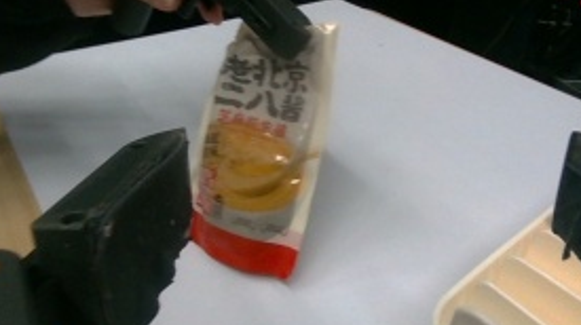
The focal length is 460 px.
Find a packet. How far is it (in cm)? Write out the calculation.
Position in the image: (267, 115)
Edge pixels: (242, 269), (275, 57)
Apparent size = √((275 - 242)² + (269 - 57)²) = 215 px
Real size ≈ 13.2 cm
Distance from the camera = focal length · real size / apparent size = 460 · 13.2 / 215 = 28.2 cm
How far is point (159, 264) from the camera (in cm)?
7.9
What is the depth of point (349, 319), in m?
0.262
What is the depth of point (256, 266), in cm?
28.0
